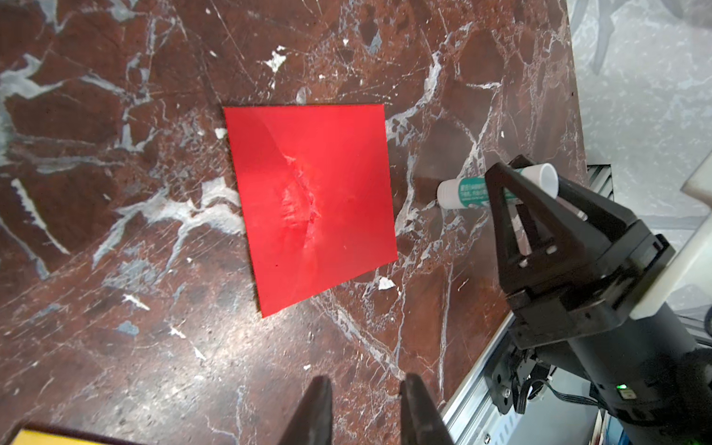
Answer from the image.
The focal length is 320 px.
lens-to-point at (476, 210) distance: 30.7 centimeters.
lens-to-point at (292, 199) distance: 18.6 centimeters.
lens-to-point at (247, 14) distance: 16.8 centimeters.
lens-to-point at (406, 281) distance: 25.8 centimeters.
